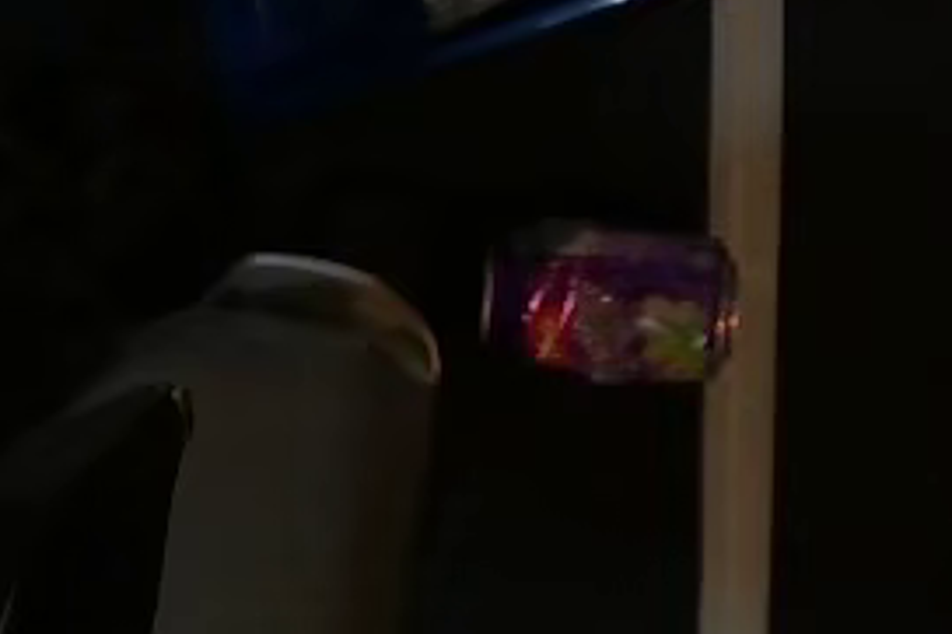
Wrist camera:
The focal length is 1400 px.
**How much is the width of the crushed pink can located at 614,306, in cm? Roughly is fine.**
Roughly 7cm.

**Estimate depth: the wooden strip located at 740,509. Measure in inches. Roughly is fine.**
Roughly 25in.

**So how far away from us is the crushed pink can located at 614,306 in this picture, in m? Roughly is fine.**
Roughly 0.58m.

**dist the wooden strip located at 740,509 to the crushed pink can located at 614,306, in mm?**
Roughly 132mm.

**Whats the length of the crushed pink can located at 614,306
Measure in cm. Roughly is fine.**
Roughly 11cm.

